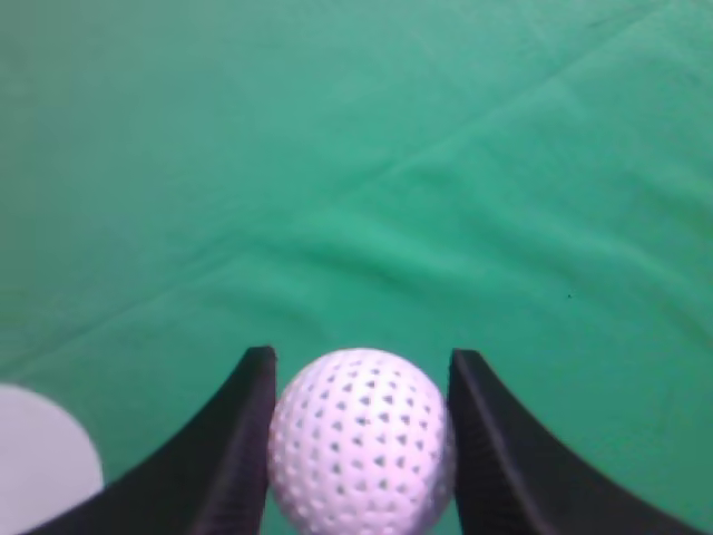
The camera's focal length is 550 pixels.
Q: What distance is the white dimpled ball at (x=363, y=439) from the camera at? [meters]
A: 0.097 m.
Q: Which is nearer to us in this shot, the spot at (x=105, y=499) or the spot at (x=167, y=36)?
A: The spot at (x=105, y=499).
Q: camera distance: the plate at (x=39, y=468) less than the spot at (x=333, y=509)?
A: No.
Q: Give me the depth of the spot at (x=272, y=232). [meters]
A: 0.275 m.
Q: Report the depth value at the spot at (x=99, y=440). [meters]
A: 0.280 m.
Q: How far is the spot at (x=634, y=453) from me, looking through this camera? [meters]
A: 0.297 m.
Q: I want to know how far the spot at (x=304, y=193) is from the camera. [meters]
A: 0.274 m.
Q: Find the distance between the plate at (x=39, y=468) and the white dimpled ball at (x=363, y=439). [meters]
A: 0.253 m.
